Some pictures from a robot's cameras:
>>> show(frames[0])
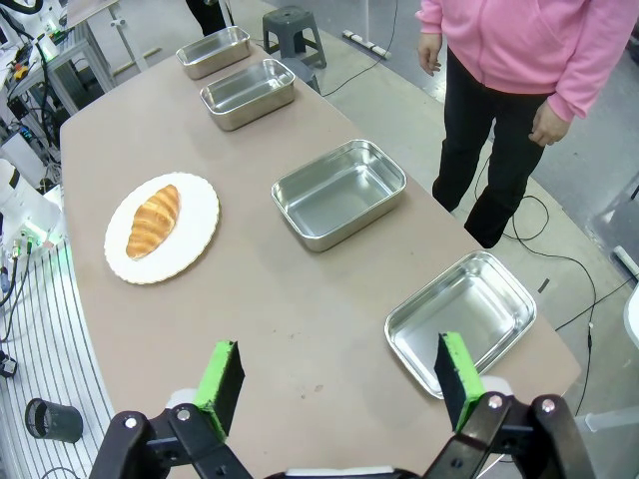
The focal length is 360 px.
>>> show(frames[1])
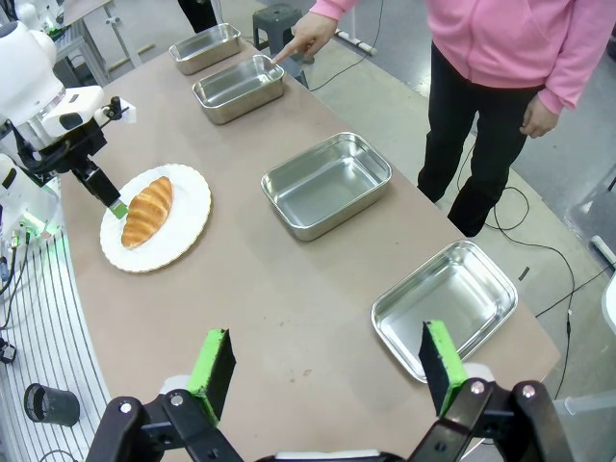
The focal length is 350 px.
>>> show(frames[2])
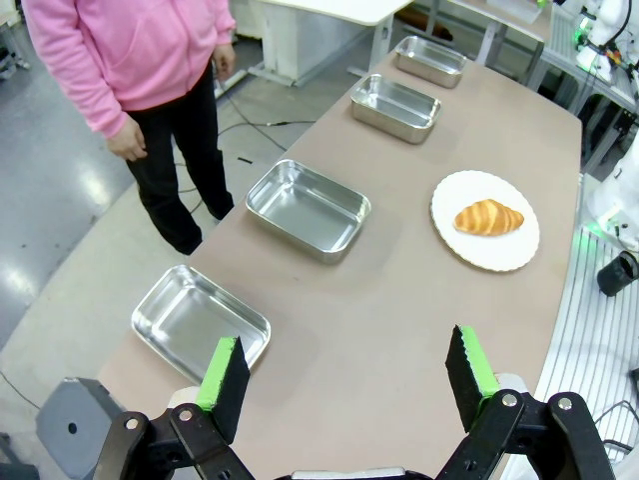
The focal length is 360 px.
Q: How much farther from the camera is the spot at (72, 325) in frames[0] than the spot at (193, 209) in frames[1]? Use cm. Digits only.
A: 9.8
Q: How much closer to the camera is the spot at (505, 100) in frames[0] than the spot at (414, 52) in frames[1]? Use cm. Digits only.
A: 143.4
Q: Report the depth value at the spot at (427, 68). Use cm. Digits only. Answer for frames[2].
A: 83.0
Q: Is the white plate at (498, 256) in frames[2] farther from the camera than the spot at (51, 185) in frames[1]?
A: no
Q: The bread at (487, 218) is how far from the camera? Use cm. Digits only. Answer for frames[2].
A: 59.1
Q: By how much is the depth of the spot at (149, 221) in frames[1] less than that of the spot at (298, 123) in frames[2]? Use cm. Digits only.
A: 146.8
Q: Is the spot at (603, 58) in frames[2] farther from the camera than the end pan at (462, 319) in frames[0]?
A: yes
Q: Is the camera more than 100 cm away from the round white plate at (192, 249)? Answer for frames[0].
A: no
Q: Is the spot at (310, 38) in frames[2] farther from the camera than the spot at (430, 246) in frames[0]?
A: yes
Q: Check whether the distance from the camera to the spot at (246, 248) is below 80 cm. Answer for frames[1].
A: yes
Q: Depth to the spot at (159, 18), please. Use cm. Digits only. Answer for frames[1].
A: 275.4
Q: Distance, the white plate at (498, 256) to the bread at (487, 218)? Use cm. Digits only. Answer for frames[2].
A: 7.0
